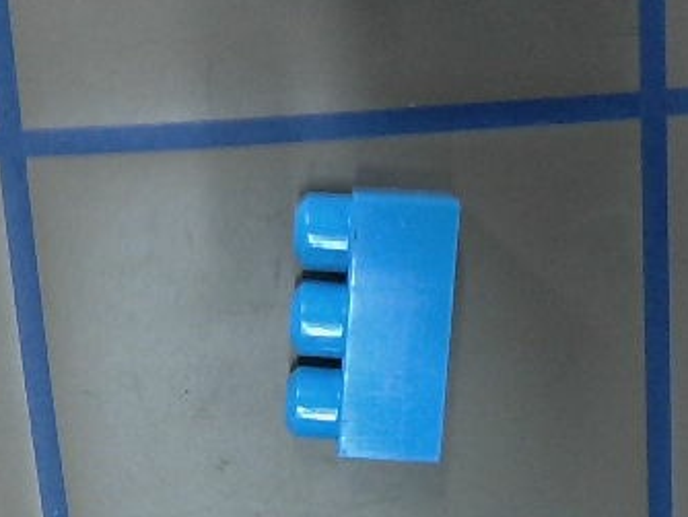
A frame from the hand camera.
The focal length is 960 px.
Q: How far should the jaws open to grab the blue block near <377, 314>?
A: Approx. 0.057 m
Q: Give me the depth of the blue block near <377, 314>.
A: Approx. 0.336 m
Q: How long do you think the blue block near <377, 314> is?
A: Approx. 0.096 m
